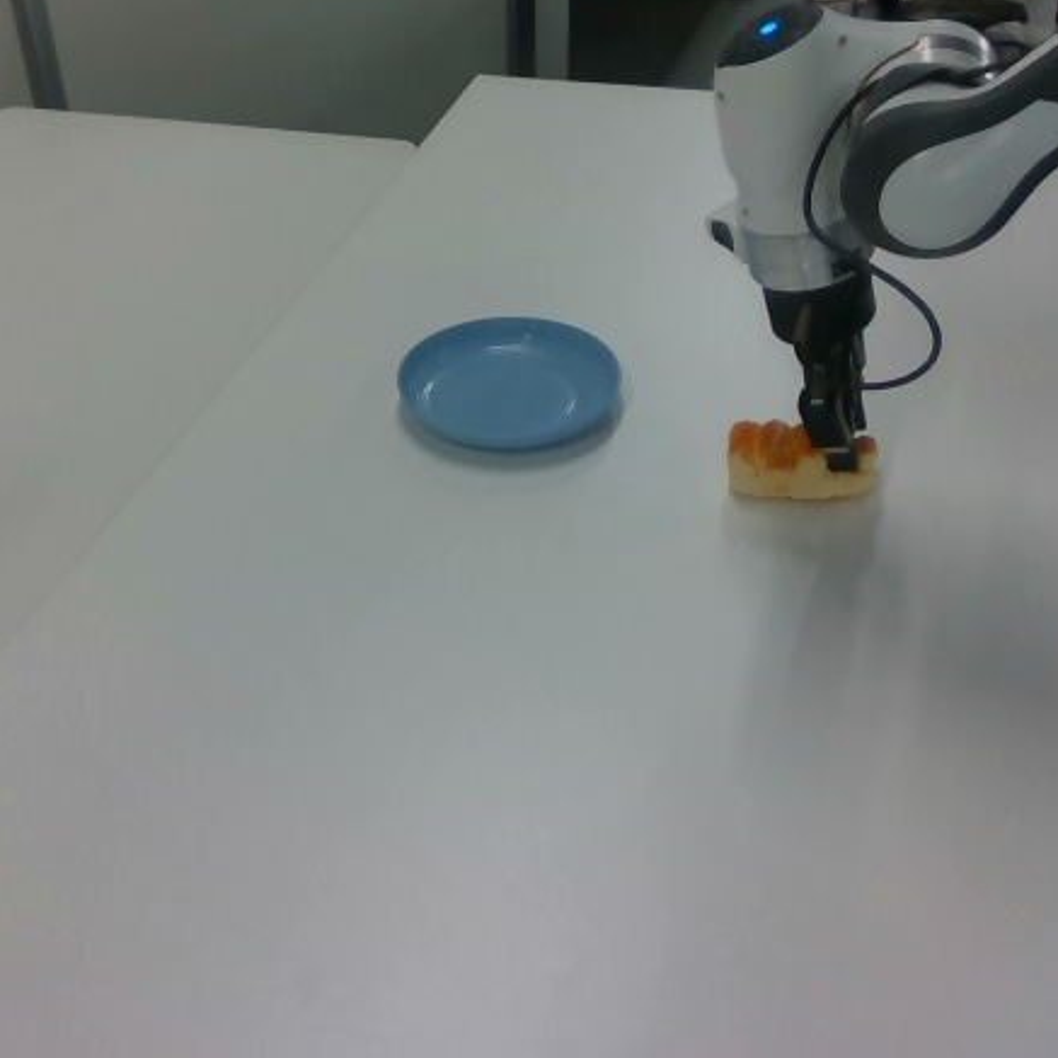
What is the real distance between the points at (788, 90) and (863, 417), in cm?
32.3
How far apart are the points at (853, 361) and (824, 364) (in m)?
0.029
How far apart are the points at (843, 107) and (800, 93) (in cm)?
3.8
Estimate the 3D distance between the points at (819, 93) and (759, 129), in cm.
4.3
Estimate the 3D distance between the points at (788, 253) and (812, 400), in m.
0.115
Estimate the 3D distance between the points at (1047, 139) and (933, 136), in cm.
6.2
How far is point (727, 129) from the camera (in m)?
0.973
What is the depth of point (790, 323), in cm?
105.4
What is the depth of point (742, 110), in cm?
95.2
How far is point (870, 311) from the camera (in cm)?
105.2
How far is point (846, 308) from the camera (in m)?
1.037
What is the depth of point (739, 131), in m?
0.964
